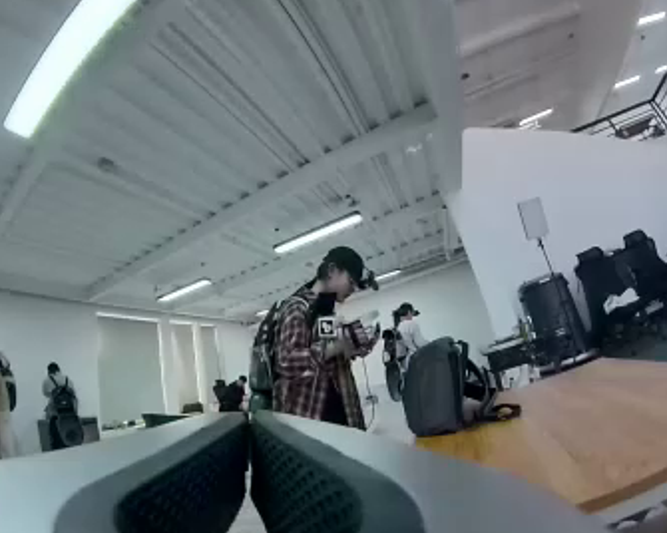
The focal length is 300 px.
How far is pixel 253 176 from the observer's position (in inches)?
118.33

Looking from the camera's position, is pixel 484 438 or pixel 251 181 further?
pixel 251 181

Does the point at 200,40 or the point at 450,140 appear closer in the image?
the point at 200,40

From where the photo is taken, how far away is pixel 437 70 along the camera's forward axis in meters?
2.080

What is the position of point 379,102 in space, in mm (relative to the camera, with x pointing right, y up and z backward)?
(465, 1461, -2588)

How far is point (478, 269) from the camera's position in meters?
3.817

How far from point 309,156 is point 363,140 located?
55.6 centimetres

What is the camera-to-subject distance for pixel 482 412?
96.1 cm

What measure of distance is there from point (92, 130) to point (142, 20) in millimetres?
1075

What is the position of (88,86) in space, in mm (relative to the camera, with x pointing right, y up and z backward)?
(-1442, 1159, -1288)

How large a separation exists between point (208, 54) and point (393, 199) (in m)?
3.247

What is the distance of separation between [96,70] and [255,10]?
1.069m

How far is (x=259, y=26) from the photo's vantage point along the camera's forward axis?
1.606 metres

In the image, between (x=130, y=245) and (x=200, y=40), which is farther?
(x=130, y=245)

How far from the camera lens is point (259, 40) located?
5.567ft

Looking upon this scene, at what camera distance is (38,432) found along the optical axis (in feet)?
9.206

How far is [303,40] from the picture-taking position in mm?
1817

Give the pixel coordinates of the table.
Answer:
(640,418)
